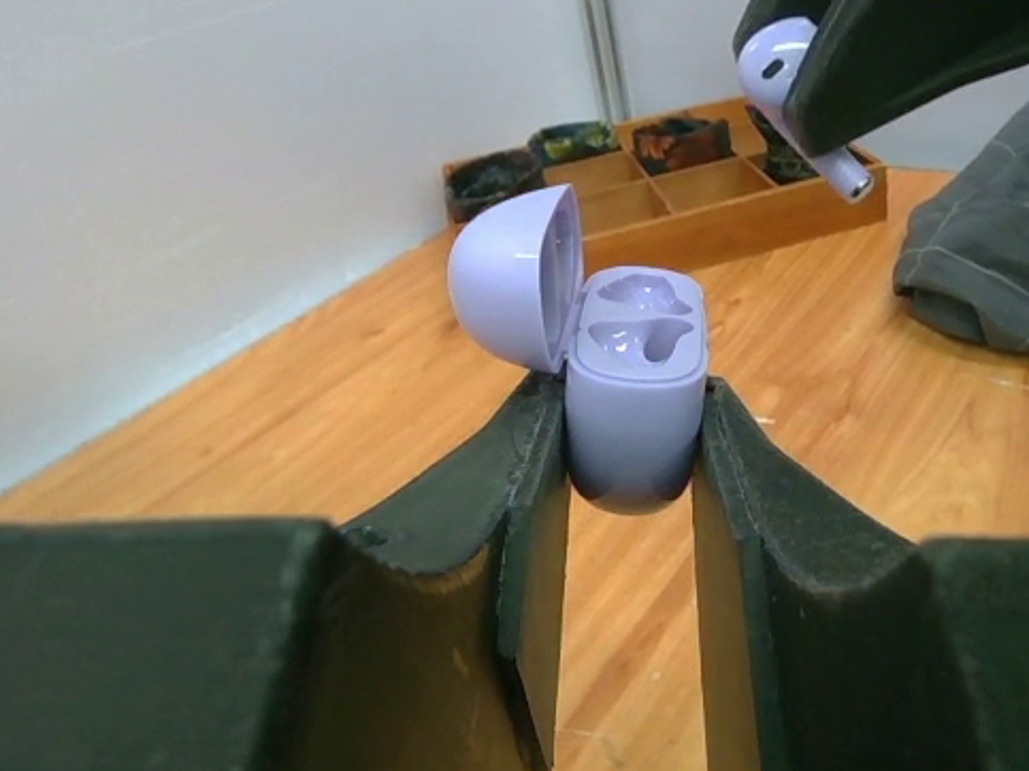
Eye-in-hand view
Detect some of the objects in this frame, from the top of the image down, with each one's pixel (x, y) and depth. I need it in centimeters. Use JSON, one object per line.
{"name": "camouflage fabric item", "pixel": [561, 143], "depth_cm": 78.2}
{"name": "camouflage fabric item", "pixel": [674, 143], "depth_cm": 70.8}
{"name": "camouflage fabric item", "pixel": [471, 188], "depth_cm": 73.3}
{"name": "wooden compartment tray", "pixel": [725, 211], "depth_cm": 64.0}

